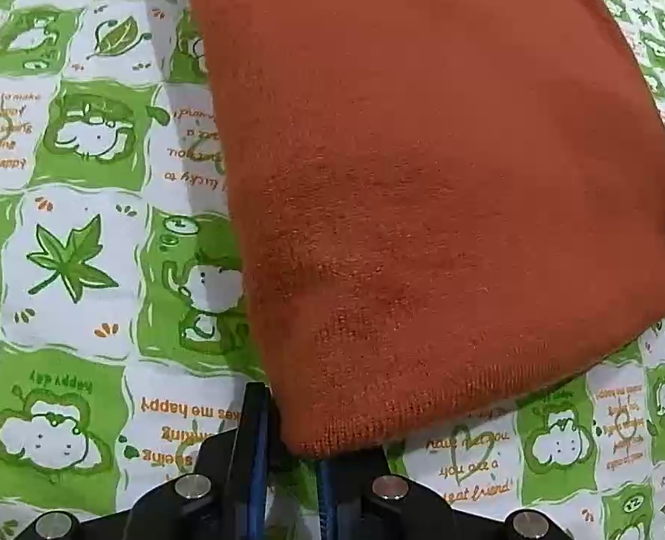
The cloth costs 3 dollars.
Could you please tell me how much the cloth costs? The cloth costs 3 dollars.
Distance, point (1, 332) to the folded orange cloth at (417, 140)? Roughly 5 in.
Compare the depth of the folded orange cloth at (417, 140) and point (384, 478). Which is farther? The folded orange cloth at (417, 140).
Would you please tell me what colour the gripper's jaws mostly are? The gripper's jaws are mostly black, with some blue on the inner sides.
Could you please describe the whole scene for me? A reddish-orange cloth lies on a surface covered with a green and white checked pattern of cartoon animals, leaves and printed words. The black jaws of a gripper reach in from the bottom edge, close to a corner of the cloth.
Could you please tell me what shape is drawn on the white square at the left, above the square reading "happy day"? A green leaf
